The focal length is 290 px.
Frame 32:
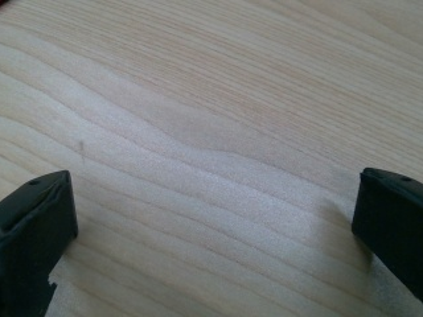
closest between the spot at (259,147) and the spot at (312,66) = spot at (259,147)
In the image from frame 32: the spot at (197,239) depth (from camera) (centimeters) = 10
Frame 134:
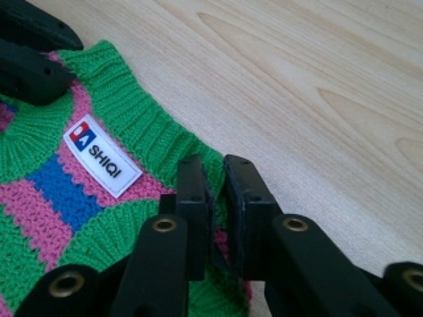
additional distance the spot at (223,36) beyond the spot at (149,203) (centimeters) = 6
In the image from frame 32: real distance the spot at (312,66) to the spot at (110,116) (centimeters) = 9
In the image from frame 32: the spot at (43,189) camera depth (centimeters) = 7
